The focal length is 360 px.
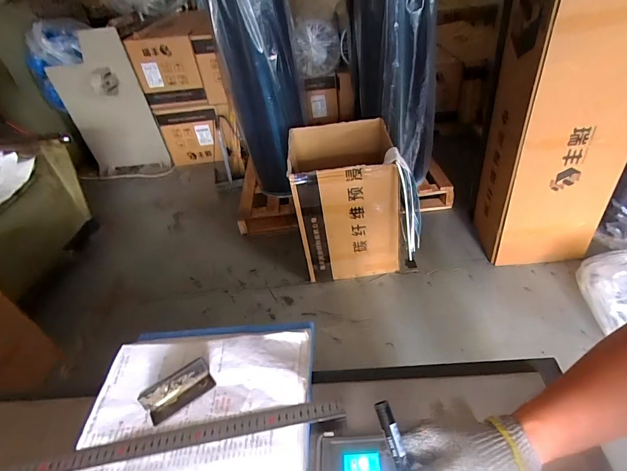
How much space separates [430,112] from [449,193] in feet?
1.531

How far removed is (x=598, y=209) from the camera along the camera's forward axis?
1.445 meters

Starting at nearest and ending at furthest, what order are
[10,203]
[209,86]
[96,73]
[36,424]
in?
[36,424], [10,203], [96,73], [209,86]

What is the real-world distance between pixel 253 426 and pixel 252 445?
0.021 m

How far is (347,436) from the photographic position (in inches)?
18.62

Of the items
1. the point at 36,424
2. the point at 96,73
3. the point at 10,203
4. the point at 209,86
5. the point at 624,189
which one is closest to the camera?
the point at 36,424

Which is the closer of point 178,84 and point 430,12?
point 430,12

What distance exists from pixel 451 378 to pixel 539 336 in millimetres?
937

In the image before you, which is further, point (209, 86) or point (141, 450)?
point (209, 86)

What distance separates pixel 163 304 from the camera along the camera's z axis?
1.586 meters

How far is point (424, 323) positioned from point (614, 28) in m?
1.267

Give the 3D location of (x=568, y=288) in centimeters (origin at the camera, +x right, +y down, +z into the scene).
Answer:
(104.2, 21.5, 139.4)

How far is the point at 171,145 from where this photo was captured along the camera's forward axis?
2531 mm

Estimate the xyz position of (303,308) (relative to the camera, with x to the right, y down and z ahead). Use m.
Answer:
(-0.037, 0.312, 1.579)

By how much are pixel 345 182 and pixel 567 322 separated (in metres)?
0.959

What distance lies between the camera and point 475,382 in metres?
0.503

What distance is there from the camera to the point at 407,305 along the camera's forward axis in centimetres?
149.3

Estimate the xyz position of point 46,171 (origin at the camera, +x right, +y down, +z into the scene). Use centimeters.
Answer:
(-118.7, -28.9, 175.5)

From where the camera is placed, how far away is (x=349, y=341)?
4.540 feet

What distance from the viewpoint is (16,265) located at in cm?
179.9

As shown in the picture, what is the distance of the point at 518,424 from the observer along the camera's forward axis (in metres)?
0.304

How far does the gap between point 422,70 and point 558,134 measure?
714 millimetres

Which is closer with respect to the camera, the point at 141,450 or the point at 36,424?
the point at 141,450
